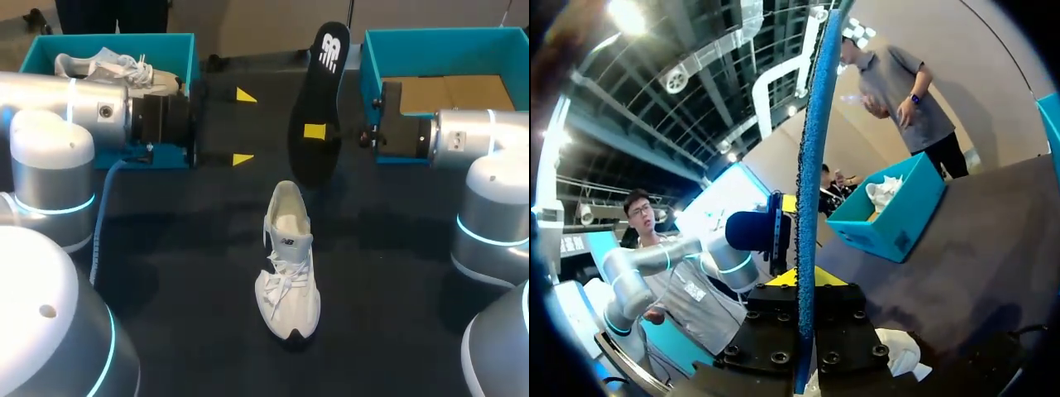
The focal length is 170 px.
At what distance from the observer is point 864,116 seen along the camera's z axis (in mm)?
1986

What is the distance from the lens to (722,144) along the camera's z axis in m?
4.732

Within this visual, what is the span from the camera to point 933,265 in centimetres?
27.9

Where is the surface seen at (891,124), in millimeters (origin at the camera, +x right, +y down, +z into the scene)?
(1050, -988, 1843)

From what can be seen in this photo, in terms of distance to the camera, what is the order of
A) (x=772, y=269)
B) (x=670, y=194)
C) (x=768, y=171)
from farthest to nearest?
(x=670, y=194) > (x=768, y=171) > (x=772, y=269)

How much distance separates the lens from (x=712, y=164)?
5.179 metres

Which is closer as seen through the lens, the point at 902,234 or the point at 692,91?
the point at 902,234

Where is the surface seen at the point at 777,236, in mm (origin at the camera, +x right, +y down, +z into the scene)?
(-49, 53, 275)

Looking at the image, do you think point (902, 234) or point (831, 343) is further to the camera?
point (902, 234)

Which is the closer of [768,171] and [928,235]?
[928,235]

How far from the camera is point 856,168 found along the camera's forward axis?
2130 millimetres

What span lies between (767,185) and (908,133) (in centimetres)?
156.6

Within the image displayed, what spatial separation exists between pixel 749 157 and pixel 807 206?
6.910ft

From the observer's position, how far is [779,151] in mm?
2018

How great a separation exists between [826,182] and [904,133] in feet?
3.308

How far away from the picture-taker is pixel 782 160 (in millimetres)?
2019

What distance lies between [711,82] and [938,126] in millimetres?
4325

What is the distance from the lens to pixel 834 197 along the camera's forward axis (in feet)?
5.747

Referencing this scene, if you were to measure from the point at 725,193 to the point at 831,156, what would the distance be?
1.332 meters

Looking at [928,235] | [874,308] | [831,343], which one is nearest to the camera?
[831,343]

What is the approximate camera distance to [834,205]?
1.765 meters

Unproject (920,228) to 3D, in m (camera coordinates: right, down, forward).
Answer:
(0.302, 0.065, 0.390)

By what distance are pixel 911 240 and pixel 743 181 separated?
177.0 cm
